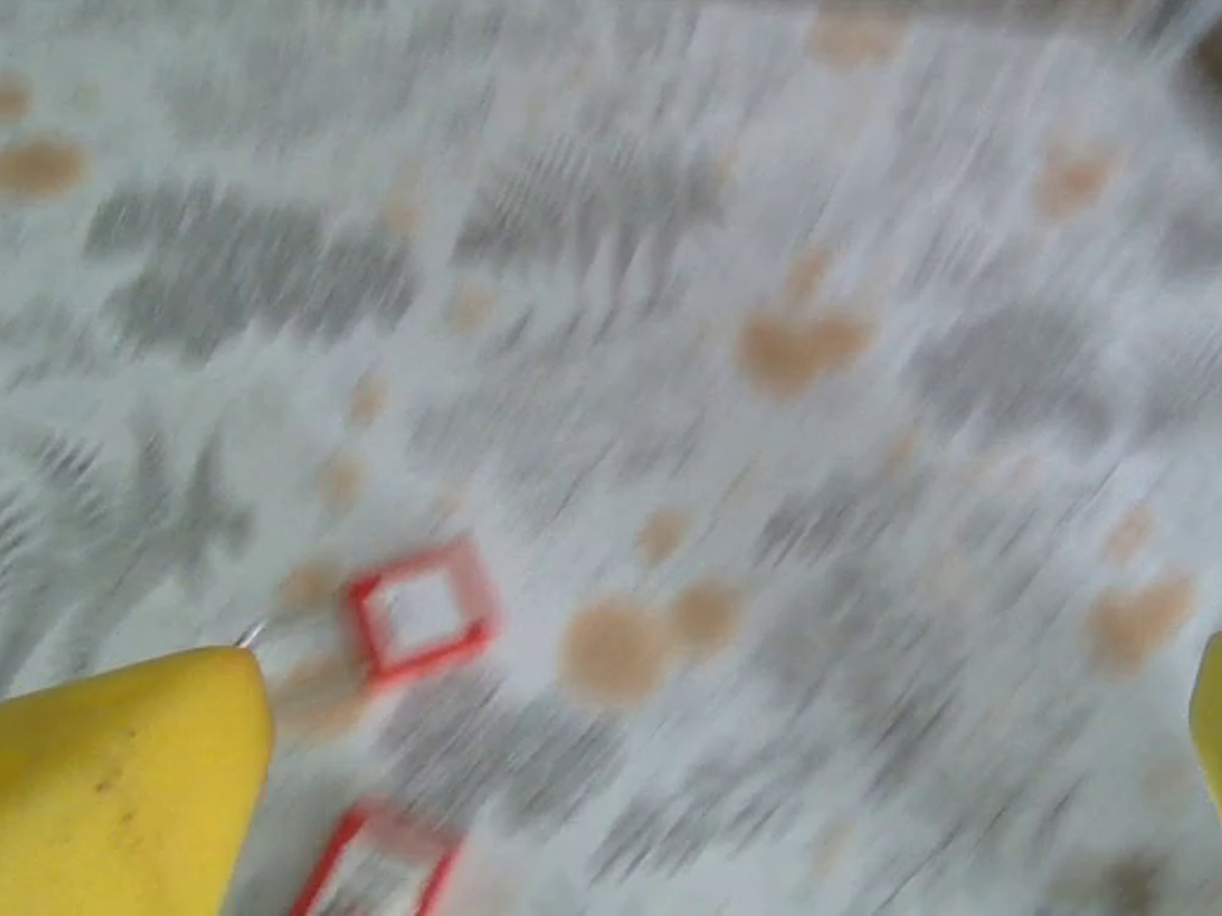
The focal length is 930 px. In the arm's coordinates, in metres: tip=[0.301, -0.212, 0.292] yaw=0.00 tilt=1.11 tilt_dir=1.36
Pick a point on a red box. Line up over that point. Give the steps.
Red box: pixel (385, 857)
Going straight down, the gripper lands at: (416, 897)
Gap right in the image ≈ -0.011 m
Gap up in the image ≈ 0.011 m
Image right, in the arm's axes = (cos(yaw), sin(yaw)) = (cos(0.00), sin(0.00)) = (1.000, 0.000)
Image up, in the arm's axes = (-sin(yaw), cos(yaw)) = (0.000, 1.000)
Move = gap right × image right + gap up × image up = -0.011 × (1.000, 0.000) + 0.011 × (0.000, 1.000) = (-0.011, 0.011) m
Goal = tip + move = (0.301, -0.212) + (-0.011, 0.011) = (0.290, -0.201) m
Length of the move = √((-0.011)² + 0.011²) = 0.016 m
Lined up already (within 0.02 m)? 0.016 < 0.02, so yes
